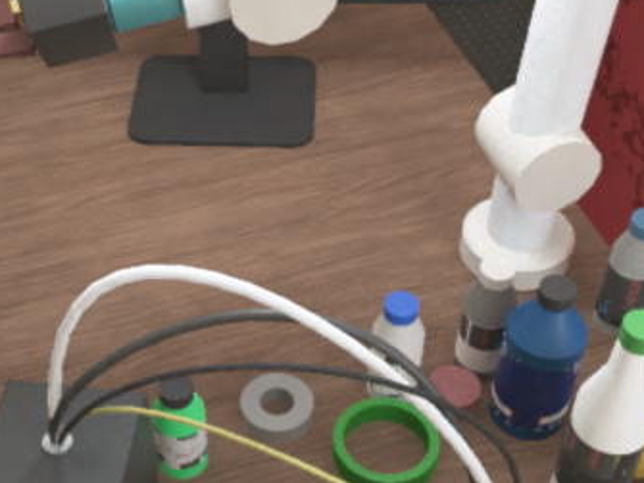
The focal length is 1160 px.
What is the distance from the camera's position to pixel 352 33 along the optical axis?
1520mm

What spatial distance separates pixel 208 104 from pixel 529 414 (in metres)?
0.57

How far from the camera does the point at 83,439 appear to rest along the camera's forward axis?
2.893 ft

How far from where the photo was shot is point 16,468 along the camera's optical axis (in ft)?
2.82

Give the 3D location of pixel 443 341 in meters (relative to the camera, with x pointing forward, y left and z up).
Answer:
(1.147, -0.117, -0.098)

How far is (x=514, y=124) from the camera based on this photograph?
110.3 cm

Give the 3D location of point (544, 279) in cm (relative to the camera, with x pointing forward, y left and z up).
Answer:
(98.0, -18.2, -3.2)

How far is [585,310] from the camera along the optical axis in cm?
118.2

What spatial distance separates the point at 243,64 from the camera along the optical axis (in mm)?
1380

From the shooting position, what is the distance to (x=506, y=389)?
1036mm

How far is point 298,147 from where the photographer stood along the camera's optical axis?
1.35m

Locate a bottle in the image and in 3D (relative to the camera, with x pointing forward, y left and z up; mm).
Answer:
[631,272], at (1096, -280, -29)
